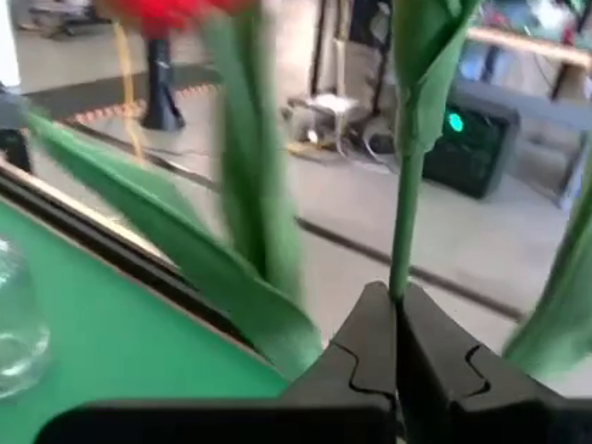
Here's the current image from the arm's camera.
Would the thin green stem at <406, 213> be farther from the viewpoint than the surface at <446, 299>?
Nope
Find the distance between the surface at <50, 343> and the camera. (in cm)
Close to 35.7 centimetres.
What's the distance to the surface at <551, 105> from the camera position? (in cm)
Somewhere near 236.4 centimetres.
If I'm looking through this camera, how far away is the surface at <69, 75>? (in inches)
137.5 inches, roughly.
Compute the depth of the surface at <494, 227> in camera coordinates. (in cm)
Looks like 231.0 centimetres.
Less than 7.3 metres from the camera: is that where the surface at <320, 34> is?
Yep
